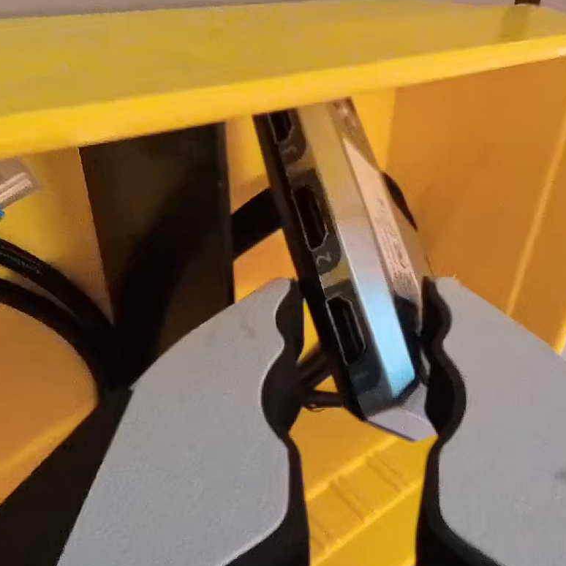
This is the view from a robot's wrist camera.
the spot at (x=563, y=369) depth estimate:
9.1 cm
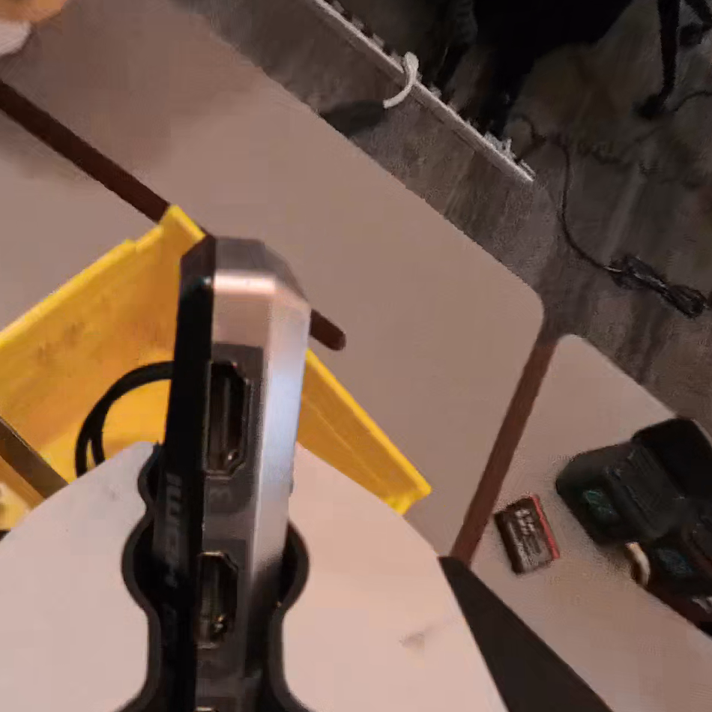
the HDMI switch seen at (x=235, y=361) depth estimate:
7.9 cm
